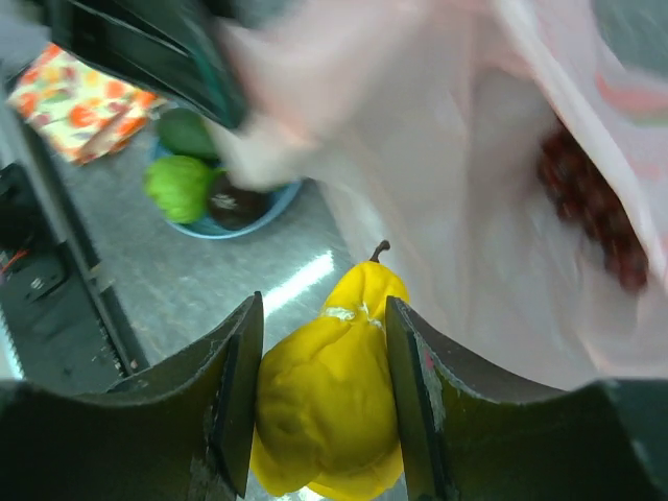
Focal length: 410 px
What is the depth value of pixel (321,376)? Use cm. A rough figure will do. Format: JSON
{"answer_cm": 12}
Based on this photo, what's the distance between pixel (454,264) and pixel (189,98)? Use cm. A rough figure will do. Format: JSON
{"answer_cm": 31}
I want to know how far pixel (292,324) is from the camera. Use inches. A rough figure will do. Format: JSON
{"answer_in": 17}
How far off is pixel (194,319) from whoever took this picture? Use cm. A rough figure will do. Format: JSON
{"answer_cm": 46}
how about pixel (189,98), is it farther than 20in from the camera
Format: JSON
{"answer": false}
